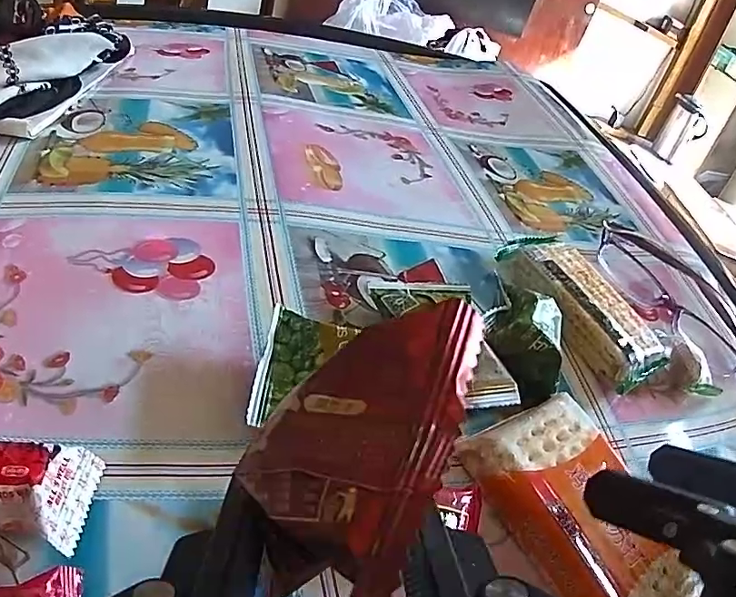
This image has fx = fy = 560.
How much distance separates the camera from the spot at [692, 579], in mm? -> 163 millimeters
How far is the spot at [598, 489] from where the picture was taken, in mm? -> 176 millimeters
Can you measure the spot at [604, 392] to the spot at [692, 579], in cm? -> 12 centimeters
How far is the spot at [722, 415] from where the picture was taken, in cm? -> 28 centimeters
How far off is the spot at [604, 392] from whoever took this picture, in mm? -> 265 millimeters
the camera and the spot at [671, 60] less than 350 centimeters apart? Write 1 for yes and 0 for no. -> 1
